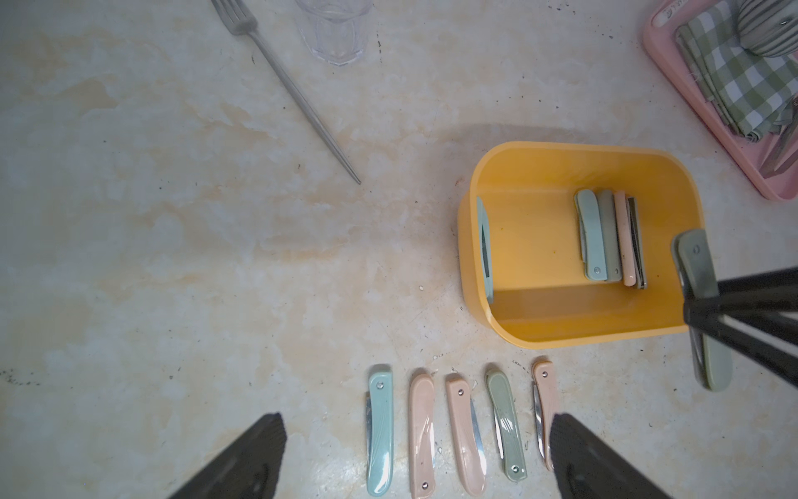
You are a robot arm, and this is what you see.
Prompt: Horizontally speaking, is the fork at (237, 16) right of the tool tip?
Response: no

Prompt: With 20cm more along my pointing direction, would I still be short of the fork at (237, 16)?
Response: yes

